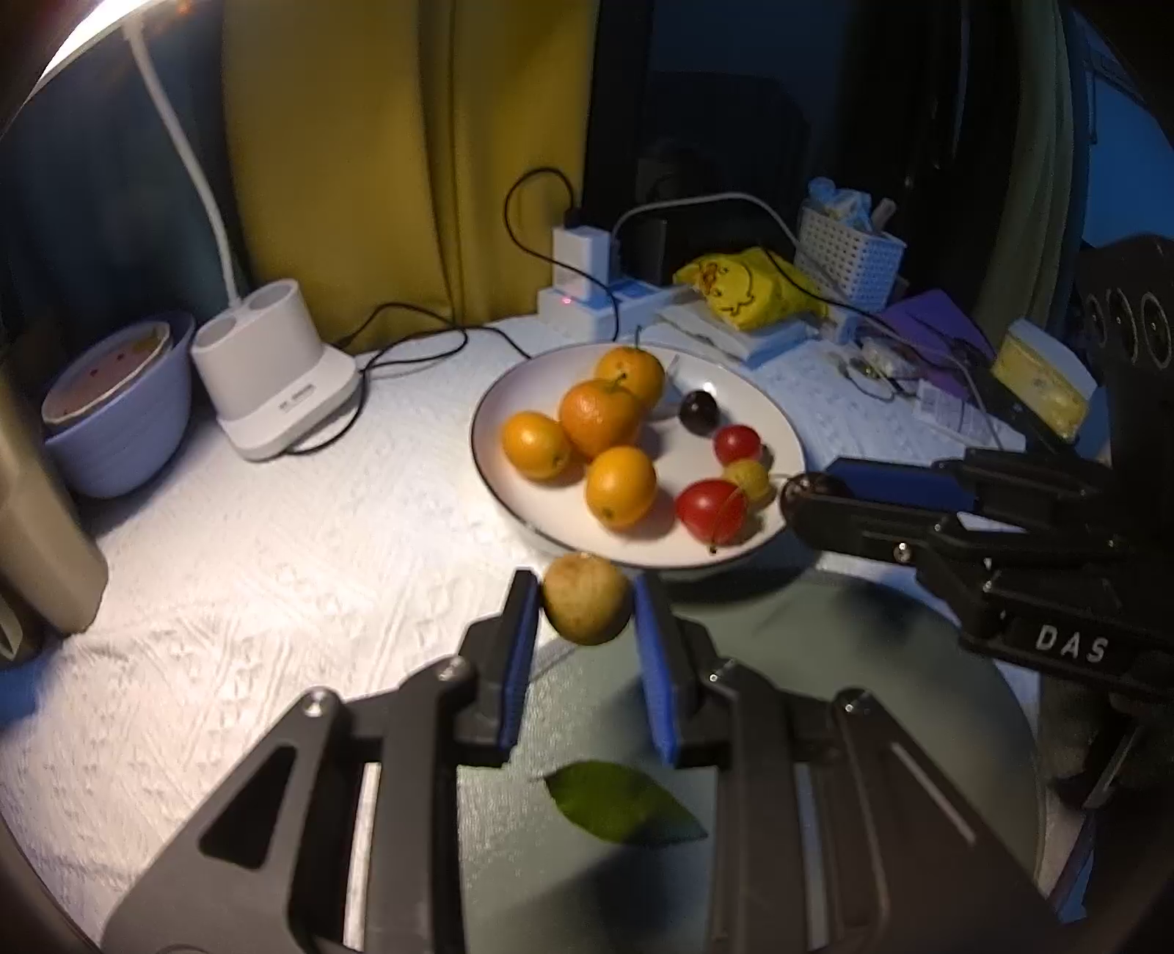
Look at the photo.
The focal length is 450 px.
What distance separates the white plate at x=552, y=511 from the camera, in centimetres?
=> 21.6 centimetres
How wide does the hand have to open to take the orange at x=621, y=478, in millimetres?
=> 32 millimetres
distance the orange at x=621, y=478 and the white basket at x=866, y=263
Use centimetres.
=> 39.4 centimetres
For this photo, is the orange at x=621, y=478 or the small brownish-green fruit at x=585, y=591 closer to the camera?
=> The small brownish-green fruit
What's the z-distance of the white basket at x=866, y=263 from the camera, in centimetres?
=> 36.3 centimetres
